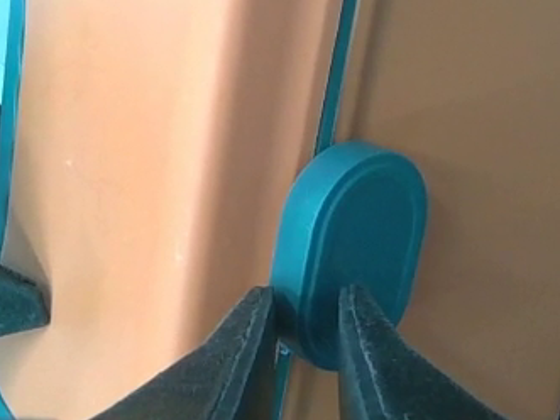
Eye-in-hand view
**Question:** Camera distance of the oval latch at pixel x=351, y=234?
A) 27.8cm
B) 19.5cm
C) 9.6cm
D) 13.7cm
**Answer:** D) 13.7cm

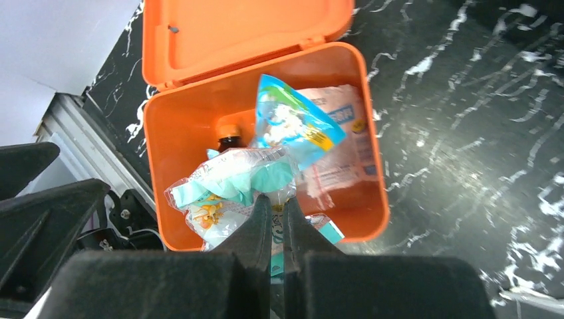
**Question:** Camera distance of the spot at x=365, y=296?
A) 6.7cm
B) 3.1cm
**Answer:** B) 3.1cm

